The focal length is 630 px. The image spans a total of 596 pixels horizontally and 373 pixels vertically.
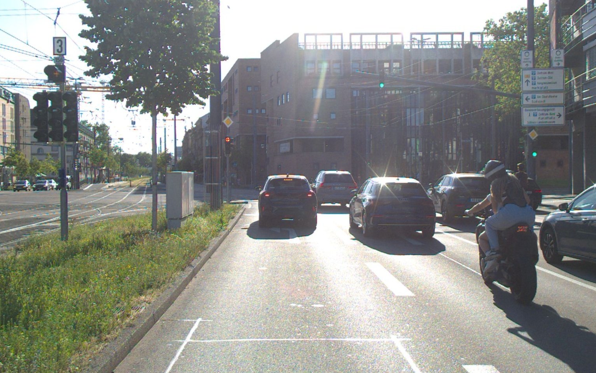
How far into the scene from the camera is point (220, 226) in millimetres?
16477

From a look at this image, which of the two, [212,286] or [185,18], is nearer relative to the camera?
[212,286]

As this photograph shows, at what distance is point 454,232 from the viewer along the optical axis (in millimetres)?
16627

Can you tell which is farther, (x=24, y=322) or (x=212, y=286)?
(x=212, y=286)

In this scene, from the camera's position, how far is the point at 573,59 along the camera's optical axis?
129ft

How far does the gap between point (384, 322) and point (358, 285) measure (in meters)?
2.21

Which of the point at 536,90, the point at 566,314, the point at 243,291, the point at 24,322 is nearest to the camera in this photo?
the point at 24,322

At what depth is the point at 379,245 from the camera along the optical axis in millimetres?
13578

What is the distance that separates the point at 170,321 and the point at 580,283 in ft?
19.2

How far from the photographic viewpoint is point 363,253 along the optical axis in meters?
12.0

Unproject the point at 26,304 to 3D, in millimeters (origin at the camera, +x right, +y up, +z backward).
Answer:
(-2730, -1129, -6460)

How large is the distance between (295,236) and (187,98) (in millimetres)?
4291

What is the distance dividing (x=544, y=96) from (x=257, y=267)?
1068 inches

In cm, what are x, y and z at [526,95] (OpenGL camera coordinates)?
(1217, 461, -3316)

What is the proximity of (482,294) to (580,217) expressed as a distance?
3095mm

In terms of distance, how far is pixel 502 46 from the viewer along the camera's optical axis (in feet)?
175

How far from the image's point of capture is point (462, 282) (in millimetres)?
9126

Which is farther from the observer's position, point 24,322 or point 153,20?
point 153,20

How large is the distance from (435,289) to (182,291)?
331 centimetres

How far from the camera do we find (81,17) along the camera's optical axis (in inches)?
503

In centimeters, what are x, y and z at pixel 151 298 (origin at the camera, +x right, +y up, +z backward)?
(-168, -122, -732)

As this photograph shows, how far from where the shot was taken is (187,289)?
8335 millimetres

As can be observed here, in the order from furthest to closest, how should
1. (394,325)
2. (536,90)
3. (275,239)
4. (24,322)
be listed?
(536,90)
(275,239)
(394,325)
(24,322)
